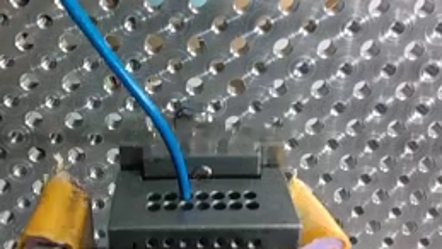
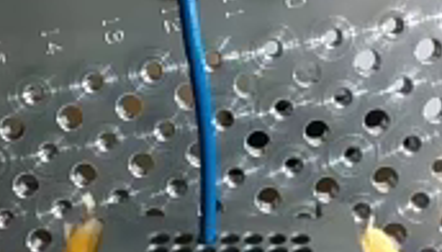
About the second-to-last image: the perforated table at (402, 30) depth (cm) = 24.5
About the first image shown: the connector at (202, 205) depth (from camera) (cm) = 11.8
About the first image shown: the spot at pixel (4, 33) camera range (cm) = 23.0
